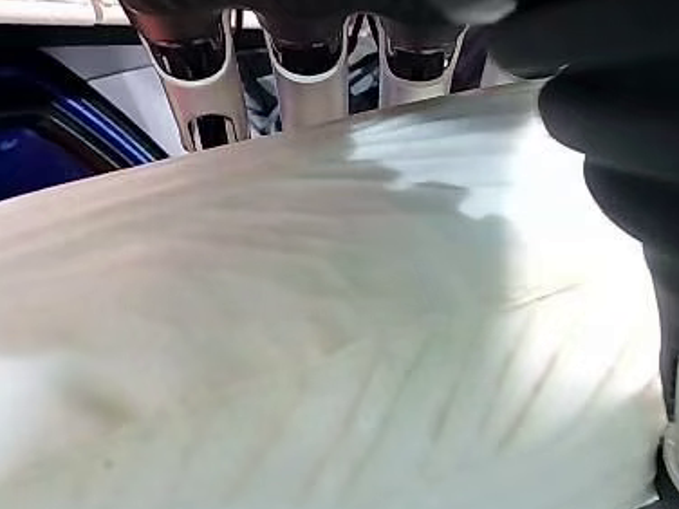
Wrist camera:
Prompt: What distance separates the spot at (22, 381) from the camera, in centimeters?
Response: 8.5 cm.

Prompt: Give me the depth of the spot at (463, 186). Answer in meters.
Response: 0.110 m.

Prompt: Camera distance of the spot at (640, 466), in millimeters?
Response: 96 mm.

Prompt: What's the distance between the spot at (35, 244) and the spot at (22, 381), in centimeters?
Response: 2.9 cm.

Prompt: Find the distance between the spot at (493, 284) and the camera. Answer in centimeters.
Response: 9.7 cm.

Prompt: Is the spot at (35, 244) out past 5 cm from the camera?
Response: Yes.

